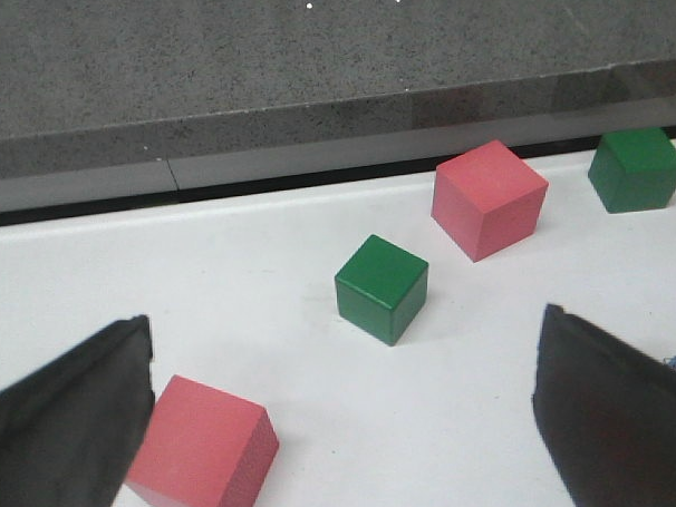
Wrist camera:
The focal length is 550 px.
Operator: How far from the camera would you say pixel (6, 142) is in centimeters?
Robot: 42.6
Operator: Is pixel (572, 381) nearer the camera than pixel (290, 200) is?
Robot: Yep
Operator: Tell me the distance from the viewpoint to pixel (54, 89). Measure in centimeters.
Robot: 46.1
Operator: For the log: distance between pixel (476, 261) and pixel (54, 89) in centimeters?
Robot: 37.8
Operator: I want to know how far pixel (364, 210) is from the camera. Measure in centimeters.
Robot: 48.2
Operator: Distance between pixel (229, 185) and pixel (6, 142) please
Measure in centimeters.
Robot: 17.6
